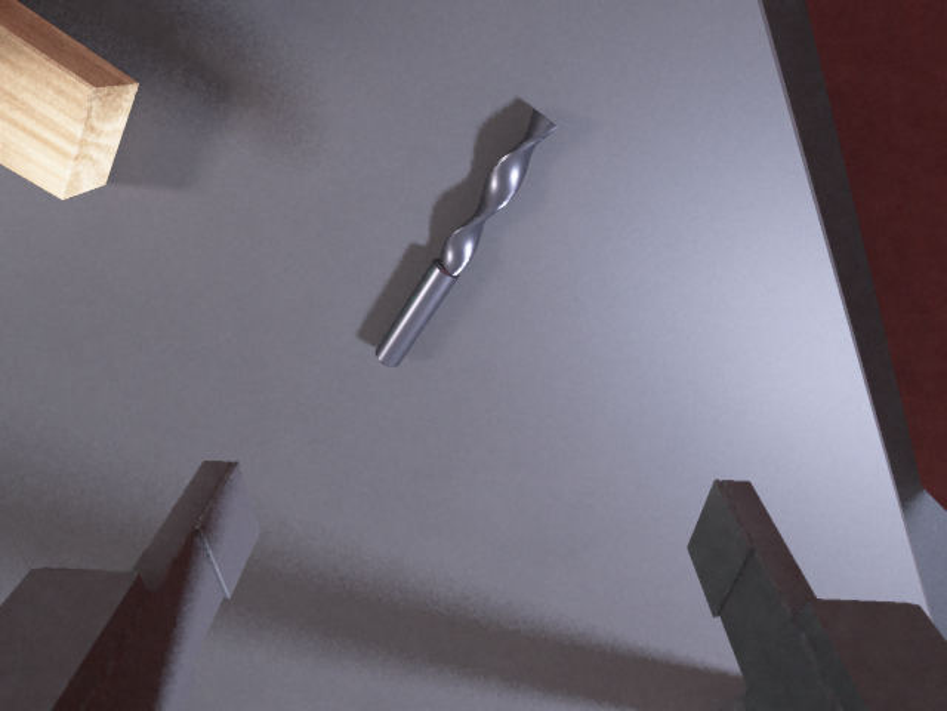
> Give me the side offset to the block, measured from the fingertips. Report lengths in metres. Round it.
left: 0.13 meters
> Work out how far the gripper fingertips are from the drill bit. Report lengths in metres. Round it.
0.11 meters
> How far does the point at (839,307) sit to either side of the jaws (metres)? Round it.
right: 0.15 meters
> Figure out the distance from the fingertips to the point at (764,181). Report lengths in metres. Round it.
0.16 meters
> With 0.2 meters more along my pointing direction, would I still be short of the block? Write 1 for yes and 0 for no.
0
